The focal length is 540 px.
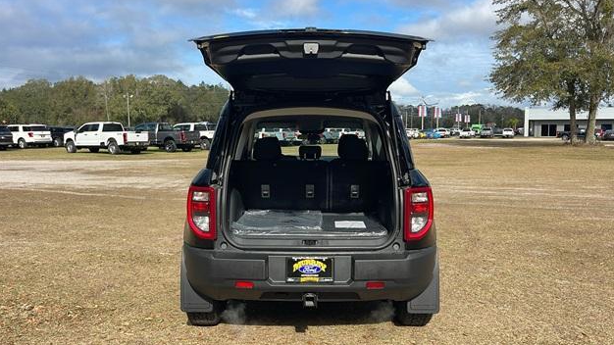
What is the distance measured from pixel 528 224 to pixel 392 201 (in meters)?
5.59

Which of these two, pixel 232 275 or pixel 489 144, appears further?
pixel 489 144

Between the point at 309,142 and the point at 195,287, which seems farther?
the point at 309,142

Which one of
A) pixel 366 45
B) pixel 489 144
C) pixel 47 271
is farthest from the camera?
pixel 489 144

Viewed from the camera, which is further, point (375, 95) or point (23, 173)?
point (23, 173)

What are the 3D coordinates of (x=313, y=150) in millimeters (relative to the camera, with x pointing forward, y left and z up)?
(5812, -69, 237)

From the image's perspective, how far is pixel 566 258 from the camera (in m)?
6.53

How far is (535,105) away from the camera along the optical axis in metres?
39.0

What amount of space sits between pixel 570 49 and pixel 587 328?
38.7m

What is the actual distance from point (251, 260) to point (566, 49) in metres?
40.1

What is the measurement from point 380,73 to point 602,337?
2606 mm

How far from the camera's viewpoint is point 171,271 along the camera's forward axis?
586cm

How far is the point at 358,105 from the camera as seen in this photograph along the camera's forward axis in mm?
4320

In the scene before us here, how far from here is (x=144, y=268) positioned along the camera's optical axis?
5964 millimetres

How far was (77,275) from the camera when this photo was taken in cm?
565

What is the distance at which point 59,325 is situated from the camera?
4.27 metres

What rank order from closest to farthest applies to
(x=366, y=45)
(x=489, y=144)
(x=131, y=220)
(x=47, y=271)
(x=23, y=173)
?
1. (x=366, y=45)
2. (x=47, y=271)
3. (x=131, y=220)
4. (x=23, y=173)
5. (x=489, y=144)

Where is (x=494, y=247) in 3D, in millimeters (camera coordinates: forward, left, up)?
(7117, -2469, -986)

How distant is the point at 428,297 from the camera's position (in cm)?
406

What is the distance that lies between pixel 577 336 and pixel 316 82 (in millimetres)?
2808

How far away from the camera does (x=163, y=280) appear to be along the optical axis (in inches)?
216

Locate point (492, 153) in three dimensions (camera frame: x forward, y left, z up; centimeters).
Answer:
(3342, -1147, 118)

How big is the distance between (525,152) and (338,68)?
33.0m
